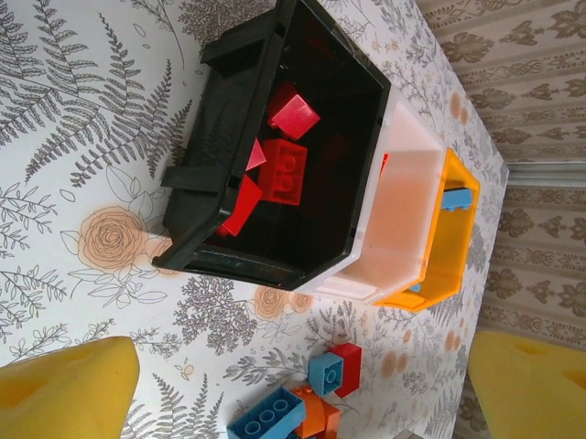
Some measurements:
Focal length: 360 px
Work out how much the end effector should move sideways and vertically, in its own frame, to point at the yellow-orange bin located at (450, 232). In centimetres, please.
right 19.0 cm, down 13.6 cm
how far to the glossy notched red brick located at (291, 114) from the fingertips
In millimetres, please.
roughly 222 mm
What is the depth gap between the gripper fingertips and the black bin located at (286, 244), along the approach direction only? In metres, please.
roughly 0.189 m
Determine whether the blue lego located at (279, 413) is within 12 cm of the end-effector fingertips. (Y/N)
N
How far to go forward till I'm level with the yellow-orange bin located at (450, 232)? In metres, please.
roughly 0.324 m
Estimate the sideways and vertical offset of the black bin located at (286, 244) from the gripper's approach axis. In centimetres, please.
left 1.1 cm, down 7.6 cm
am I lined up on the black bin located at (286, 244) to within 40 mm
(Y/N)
N
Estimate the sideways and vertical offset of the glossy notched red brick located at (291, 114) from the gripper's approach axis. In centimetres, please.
left 0.6 cm, up 2.4 cm
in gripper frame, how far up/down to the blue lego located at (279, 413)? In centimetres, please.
down 21.9 cm
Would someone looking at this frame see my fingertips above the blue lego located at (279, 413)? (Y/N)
Y
